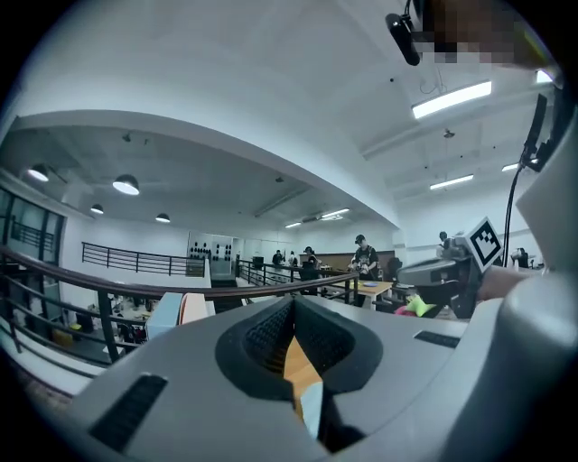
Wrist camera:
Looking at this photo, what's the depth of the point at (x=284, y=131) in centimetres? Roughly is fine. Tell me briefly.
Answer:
Estimated at 128 cm.
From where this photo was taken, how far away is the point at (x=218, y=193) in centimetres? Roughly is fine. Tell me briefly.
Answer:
448 cm, roughly.
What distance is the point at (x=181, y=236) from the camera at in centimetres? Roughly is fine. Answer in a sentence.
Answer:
The point at (x=181, y=236) sits about 477 cm away.
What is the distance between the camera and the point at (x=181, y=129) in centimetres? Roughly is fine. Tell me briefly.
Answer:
Roughly 72 cm from the viewpoint.
